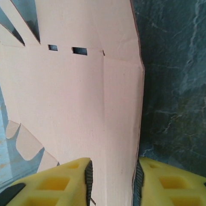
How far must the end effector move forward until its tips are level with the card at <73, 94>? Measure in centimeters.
7 cm
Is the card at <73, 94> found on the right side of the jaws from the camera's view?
No
